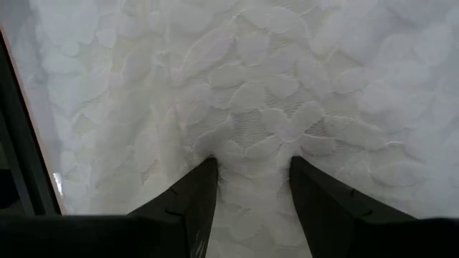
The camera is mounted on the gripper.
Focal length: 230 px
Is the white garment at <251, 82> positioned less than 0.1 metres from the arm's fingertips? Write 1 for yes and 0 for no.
1
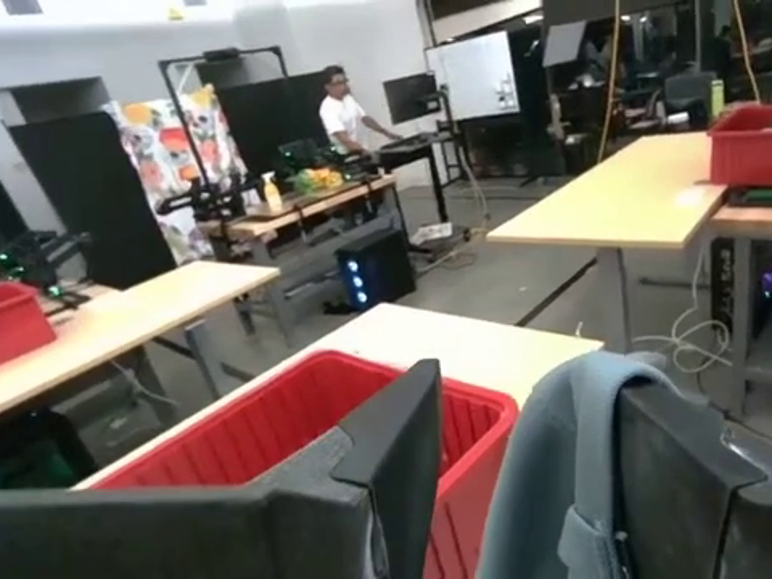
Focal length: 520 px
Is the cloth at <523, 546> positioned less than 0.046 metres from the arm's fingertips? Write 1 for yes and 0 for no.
1
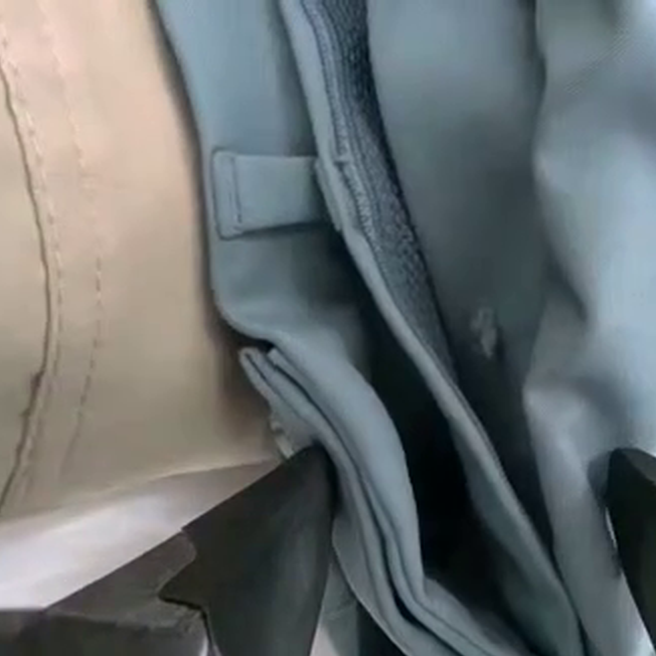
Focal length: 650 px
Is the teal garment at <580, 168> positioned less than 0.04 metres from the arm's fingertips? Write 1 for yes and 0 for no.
0
